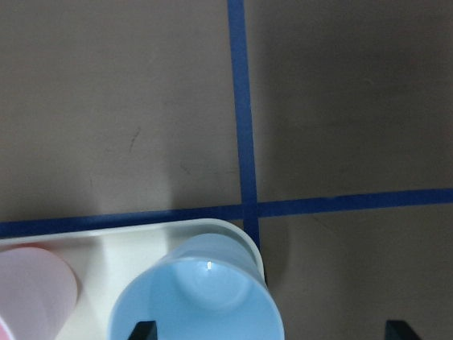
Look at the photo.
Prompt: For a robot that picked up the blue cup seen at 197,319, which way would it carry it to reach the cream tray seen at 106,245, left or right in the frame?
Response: Left.

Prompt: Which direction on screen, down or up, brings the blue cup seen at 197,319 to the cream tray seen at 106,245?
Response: Up.

